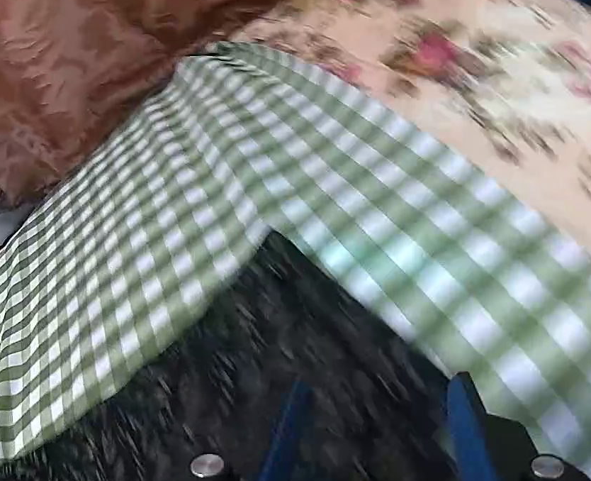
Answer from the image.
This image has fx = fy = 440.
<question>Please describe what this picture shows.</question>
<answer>The picture shows a black fabric and a green-and-white checked cloth, with a shiny brown patterned fabric and a pale floral fabric behind them and parts of a gripper at the bottom edge.</answer>
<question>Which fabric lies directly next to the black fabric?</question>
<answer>The green-and-white checked cloth</answer>
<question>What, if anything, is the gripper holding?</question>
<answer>Nothing visible</answer>
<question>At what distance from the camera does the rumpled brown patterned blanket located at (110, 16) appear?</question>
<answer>approximately 41.0 cm</answer>
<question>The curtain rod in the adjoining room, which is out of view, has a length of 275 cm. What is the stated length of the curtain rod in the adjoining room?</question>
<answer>The stated length of the curtain rod is 275 cm.</answer>
